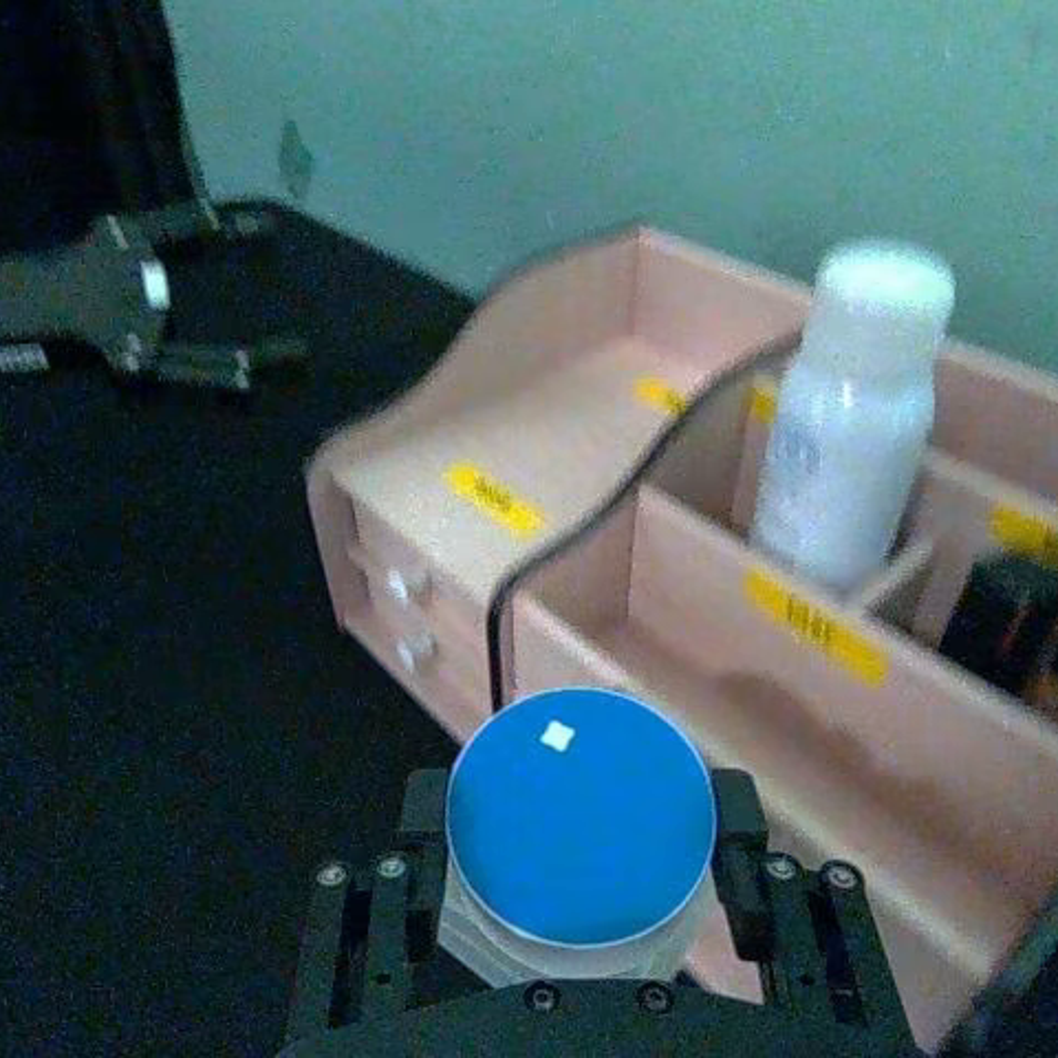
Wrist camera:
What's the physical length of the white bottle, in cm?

10.0

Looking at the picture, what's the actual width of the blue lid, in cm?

4.7

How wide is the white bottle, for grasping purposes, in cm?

4.2

